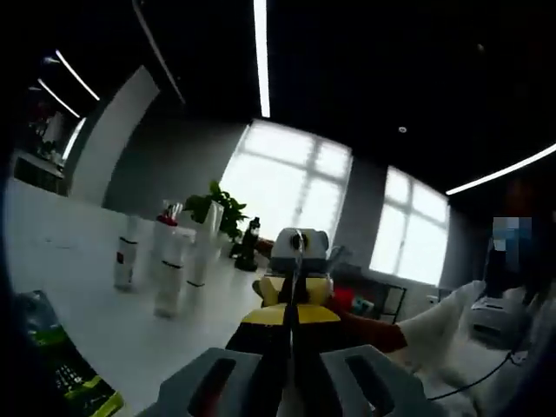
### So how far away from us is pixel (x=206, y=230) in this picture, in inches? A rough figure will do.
12 in

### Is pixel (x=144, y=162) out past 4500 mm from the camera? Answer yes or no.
No

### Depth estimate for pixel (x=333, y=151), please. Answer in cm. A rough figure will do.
261 cm

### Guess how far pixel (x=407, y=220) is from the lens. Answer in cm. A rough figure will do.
246 cm

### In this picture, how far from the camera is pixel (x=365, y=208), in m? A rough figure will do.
2.48 m

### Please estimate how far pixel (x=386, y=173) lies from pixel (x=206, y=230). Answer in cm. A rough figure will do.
298 cm

